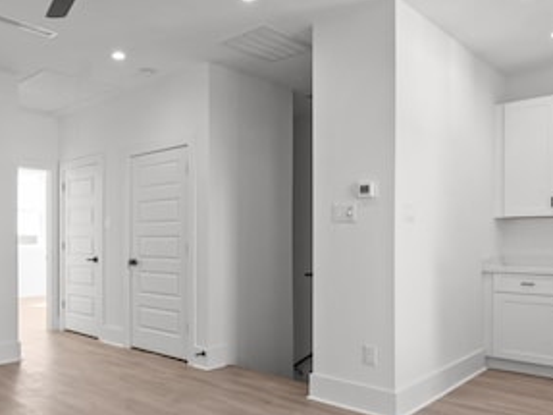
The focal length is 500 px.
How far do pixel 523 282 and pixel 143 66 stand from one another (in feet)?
13.4

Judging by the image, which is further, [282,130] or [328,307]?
[282,130]

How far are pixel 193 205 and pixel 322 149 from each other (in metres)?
1.55

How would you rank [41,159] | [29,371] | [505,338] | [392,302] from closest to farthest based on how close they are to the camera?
[392,302]
[29,371]
[505,338]
[41,159]

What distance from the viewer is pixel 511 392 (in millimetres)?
4257

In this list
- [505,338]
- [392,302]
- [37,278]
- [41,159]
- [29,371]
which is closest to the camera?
[392,302]

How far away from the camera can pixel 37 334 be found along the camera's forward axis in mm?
6015

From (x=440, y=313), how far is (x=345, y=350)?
0.94m

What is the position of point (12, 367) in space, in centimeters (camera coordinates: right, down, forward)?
(-253, 153, 431)

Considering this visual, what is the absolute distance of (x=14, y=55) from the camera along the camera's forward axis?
4.35 metres

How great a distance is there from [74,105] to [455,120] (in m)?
4.35

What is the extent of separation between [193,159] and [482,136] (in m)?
2.72

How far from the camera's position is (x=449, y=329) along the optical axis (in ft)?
14.3

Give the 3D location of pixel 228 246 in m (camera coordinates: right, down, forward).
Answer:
(-0.52, 0.40, 4.99)

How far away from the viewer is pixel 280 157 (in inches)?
228

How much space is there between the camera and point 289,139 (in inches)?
234

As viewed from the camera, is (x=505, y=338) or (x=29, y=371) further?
(x=505, y=338)

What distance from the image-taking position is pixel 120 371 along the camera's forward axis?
169 inches

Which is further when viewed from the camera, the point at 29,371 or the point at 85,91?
the point at 85,91

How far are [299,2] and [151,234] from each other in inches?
108

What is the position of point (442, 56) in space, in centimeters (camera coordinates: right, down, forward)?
(124, -115, 433)

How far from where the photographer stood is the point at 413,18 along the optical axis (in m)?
3.93

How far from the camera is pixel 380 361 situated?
356 cm
